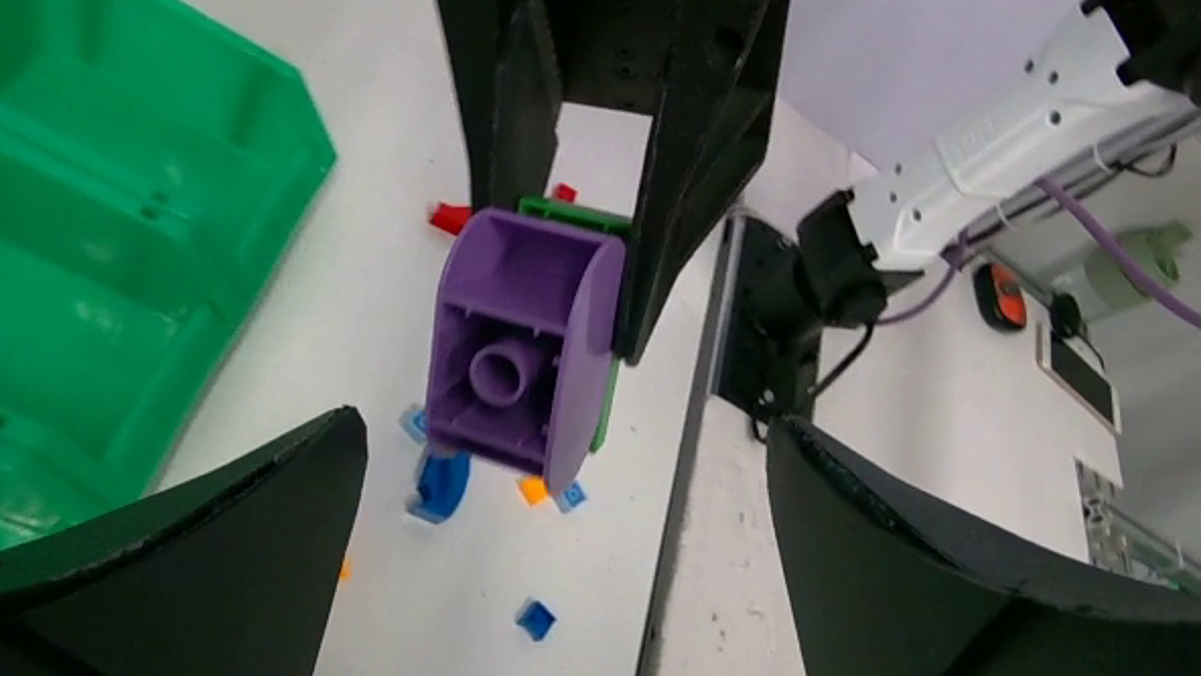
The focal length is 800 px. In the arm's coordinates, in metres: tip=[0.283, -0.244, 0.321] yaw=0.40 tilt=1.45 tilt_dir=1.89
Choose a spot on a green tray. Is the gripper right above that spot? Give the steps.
Green tray: pixel (134, 222)
Where the gripper would land: (257, 654)
Offset right in the image ≈ -0.105 m
Offset up in the image ≈ 0.165 m
Image right, in the arm's axes = (cos(yaw), sin(yaw)) = (cos(0.40), sin(0.40)) = (0.921, 0.389)
Image up, in the arm's axes = (-sin(yaw), cos(yaw)) = (-0.389, 0.921)
Move = offset right · image right + offset up · image up = -0.105 · (0.921, 0.389) + 0.165 · (-0.389, 0.921) = (-0.161, 0.111) m
New position = tip + move = (0.283, -0.244) + (-0.161, 0.111) = (0.122, -0.133) m
Distance to move = √((-0.161)² + 0.111²) = 0.196 m
Lined up (within 0.02 m)? 0.196 ≥ 0.02, so no
